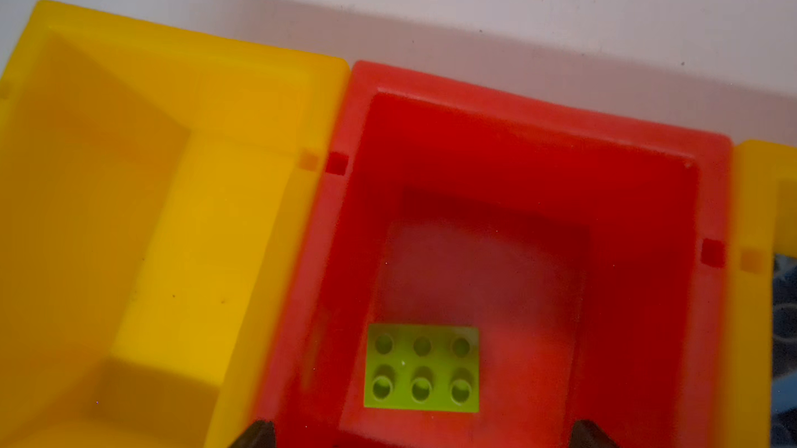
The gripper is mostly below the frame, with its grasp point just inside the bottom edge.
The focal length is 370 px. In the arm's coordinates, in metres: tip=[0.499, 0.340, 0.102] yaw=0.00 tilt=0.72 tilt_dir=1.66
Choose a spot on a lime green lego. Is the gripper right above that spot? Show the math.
Lime green lego: at (421, 367)
Going straight down, the gripper lands at: (426, 396)
Gap right in the picture ~ -0.002 m
Gap up in the picture ~ 0.010 m
Picture right, in the arm's axes = (cos(yaw), sin(yaw)) = (cos(0.00), sin(0.00)) = (1.000, 0.000)
Picture up, in the arm's axes = (-sin(yaw), cos(yaw)) = (0.000, 1.000)
Move = gap right * picture right + gap up * picture up = -0.002 * (1.000, 0.000) + 0.010 * (0.000, 1.000) = (-0.002, 0.010) m
Target = tip + move = (0.499, 0.340) + (-0.002, 0.010) = (0.497, 0.350) m
Length of the move = sqrt((-0.002)**2 + 0.010**2) = 0.010 m
Lined up (within 0.02 m)? 0.010 < 0.02, so yes
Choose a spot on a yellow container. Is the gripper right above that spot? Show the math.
Yellow container: at (103, 265)
Going straight down, the gripper lands at: (426, 396)
Gap right in the picture ~ -0.153 m
Gap up in the picture ~ 0.053 m
Picture right, in the arm's axes = (cos(yaw), sin(yaw)) = (cos(0.00), sin(0.00)) = (1.000, 0.000)
Picture up, in the arm's axes = (-sin(yaw), cos(yaw)) = (0.000, 1.000)
Move = gap right * picture right + gap up * picture up = -0.153 * (1.000, 0.000) + 0.053 * (0.000, 1.000) = (-0.153, 0.053) m
Target = tip + move = (0.499, 0.340) + (-0.153, 0.053) = (0.346, 0.393) m
Length of the move = sqrt((-0.153)**2 + 0.053**2) = 0.162 m
Lined up (within 0.02 m)? 0.162 >= 0.02, so no
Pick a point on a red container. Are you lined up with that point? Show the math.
Red container: at (525, 219)
Going straight down, the gripper lands at: (426, 396)
Gap right in the picture ~ 0.048 m
Gap up in the picture ~ 0.074 m
Picture right, in the arm's axes = (cos(yaw), sin(yaw)) = (cos(0.00), sin(0.00)) = (1.000, 0.000)
Picture up, in the arm's axes = (-sin(yaw), cos(yaw)) = (0.000, 1.000)
Move = gap right * picture right + gap up * picture up = 0.048 * (1.000, 0.000) + 0.074 * (0.000, 1.000) = (0.048, 0.074) m
Target = tip + move = (0.499, 0.340) + (0.048, 0.074) = (0.547, 0.414) m
Length of the move = sqrt(0.048**2 + 0.074**2) = 0.088 m
Lined up (within 0.02 m)? 0.088 >= 0.02, so no
